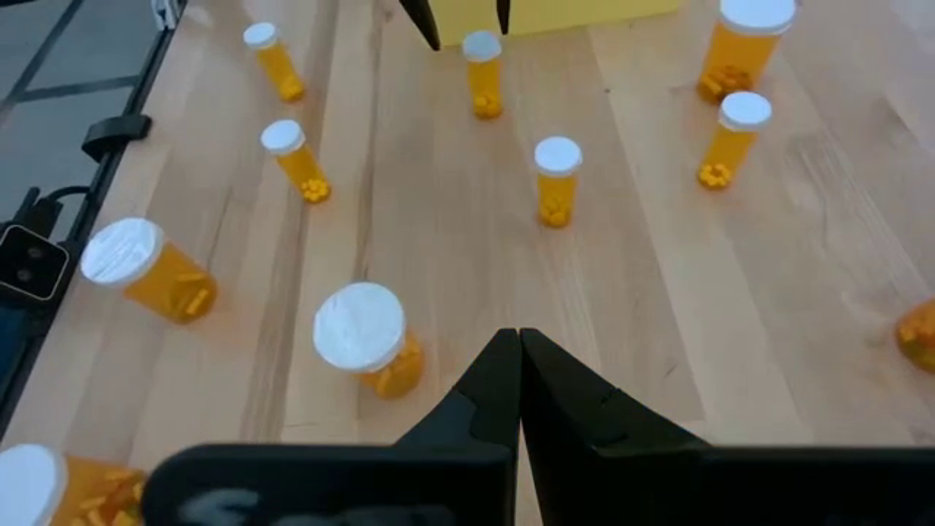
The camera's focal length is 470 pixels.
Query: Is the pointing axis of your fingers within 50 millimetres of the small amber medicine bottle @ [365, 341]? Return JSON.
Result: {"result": false}
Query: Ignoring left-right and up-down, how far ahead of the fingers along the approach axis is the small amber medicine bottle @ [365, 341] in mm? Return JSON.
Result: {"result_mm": 99}
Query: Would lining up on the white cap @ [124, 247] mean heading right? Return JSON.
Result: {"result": false}
